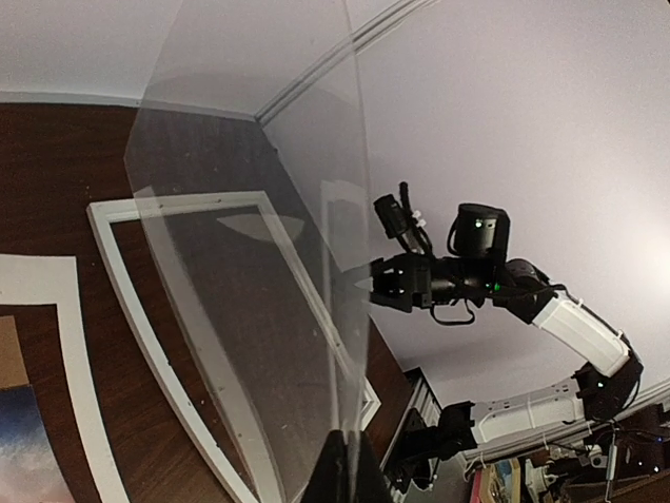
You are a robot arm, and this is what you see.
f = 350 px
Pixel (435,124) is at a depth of 674 mm.
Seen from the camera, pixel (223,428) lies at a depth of 352 mm.
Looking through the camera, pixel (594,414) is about 402 mm away.
